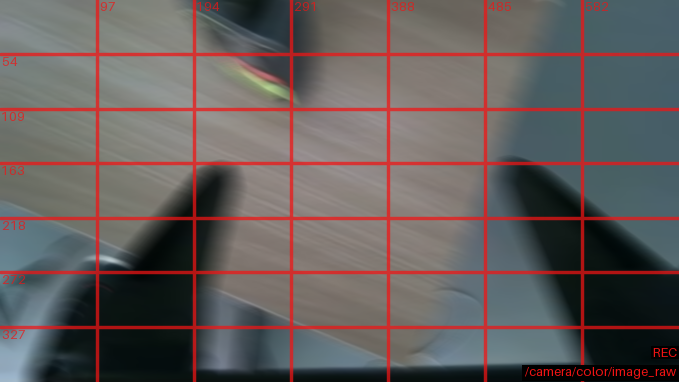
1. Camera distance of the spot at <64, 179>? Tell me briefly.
The camera is 273 mm from the spot at <64, 179>.
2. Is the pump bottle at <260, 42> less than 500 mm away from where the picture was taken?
Yes
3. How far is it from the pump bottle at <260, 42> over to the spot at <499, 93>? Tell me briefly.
Roughly 214 mm in a straight line.
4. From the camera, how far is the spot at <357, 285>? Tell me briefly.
About 283 mm from the camera.
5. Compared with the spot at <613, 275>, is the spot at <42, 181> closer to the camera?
No
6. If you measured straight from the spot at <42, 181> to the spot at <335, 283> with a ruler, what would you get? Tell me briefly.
Looks like 247 mm.
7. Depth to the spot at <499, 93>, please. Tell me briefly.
It's about 301 mm away.
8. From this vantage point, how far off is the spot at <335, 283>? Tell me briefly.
That's 282 mm.
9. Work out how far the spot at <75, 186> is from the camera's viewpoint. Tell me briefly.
Around 273 mm.
